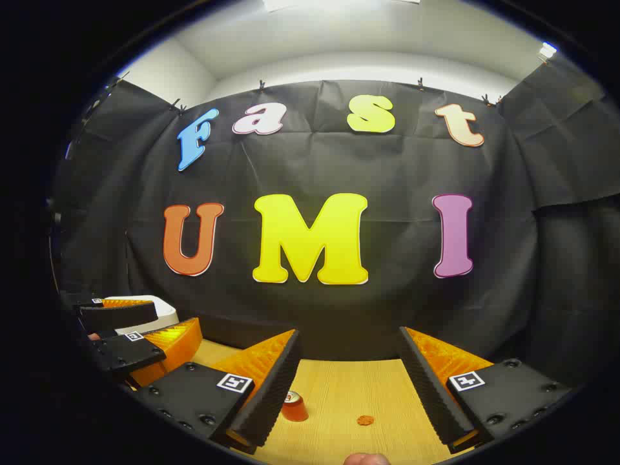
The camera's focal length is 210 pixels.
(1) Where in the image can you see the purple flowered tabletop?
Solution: purple flowered tabletop not found
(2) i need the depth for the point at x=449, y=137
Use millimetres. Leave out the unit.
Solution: 604
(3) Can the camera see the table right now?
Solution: yes
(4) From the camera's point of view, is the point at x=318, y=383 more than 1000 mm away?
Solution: no
